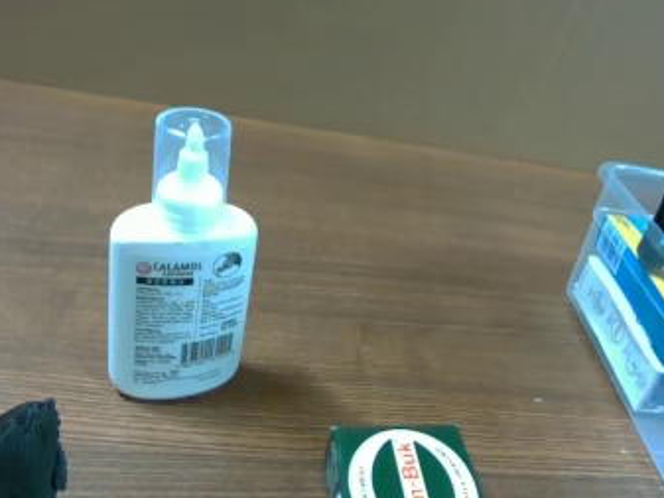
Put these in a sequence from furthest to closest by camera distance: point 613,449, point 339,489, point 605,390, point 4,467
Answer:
point 605,390 > point 613,449 > point 339,489 > point 4,467

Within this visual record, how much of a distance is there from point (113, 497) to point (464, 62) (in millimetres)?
470

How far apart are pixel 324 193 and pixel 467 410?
0.230 m

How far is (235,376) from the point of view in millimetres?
341

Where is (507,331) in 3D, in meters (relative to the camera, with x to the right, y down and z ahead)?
(0.114, 0.053, 0.412)

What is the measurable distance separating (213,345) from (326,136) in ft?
1.126

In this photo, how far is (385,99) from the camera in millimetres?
608

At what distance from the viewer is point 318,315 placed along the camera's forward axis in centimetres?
39.3

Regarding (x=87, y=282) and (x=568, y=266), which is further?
(x=568, y=266)

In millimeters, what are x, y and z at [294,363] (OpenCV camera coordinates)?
(-20, 62, 358)

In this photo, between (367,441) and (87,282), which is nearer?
(367,441)

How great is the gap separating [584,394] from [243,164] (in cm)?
31.7

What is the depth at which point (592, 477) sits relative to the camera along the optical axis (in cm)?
32.6

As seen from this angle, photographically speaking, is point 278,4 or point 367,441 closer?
point 367,441

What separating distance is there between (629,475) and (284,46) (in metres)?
0.437

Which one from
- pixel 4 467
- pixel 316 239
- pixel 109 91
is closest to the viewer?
pixel 4 467

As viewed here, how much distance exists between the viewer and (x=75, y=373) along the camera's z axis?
32.6cm

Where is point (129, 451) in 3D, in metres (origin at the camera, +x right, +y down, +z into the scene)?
(-0.089, 0.089, 0.294)

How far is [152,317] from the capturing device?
0.287 metres

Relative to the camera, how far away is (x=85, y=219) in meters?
0.434

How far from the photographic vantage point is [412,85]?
60.1 centimetres

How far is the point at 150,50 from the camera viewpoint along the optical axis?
574 millimetres

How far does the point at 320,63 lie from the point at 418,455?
1.320 feet
